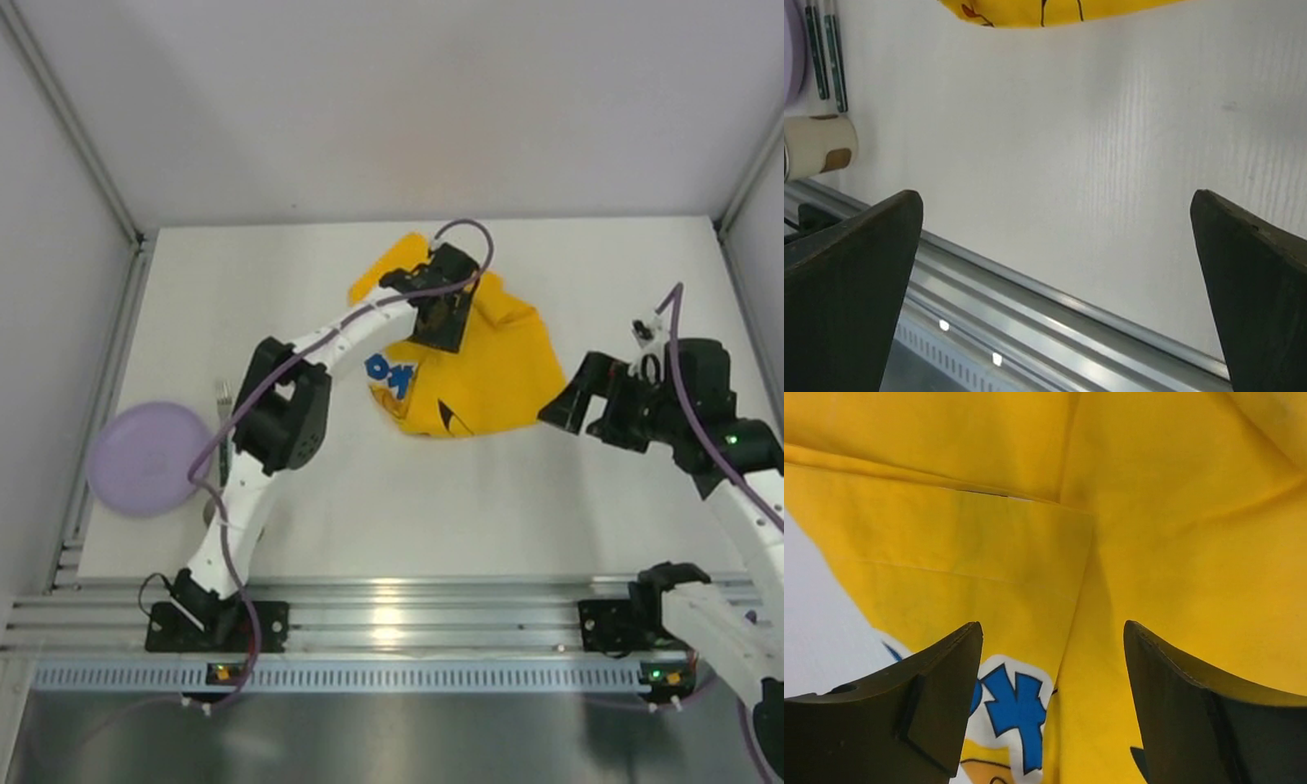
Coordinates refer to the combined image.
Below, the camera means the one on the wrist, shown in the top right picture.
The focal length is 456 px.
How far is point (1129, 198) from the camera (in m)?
0.33
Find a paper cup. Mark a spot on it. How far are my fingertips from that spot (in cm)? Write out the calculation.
Where the fingertips would meet: pixel (1054, 197), depth ≈ 14.9 cm
Paper cup: pixel (806, 146), depth ≈ 49.5 cm
Ahead = object depth - fingertip depth = 49.5 - 14.9 = 34.6 cm
Right of the fingertips ≈ -28.2 cm
Down from the fingertips ≈ -0.7 cm
Total distance = √(ahead² + right² + down²) = √(34.6² + (-28.2)² + (-0.7)²) = 44.6 cm
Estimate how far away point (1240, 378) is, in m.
0.11
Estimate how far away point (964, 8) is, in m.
0.37
